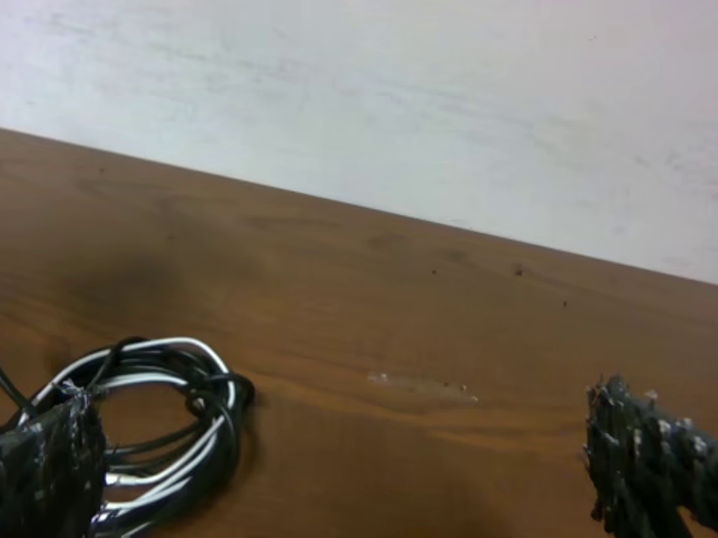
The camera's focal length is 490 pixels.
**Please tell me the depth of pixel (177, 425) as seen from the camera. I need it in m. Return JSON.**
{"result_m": 0.296}

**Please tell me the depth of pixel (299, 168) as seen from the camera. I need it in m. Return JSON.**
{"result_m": 0.613}

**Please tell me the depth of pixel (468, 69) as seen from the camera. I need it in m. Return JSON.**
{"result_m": 0.541}

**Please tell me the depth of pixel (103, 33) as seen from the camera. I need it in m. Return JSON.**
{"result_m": 0.554}

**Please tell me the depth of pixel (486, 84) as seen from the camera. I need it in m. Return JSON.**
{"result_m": 0.548}

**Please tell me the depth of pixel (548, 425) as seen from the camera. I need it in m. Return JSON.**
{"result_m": 0.354}

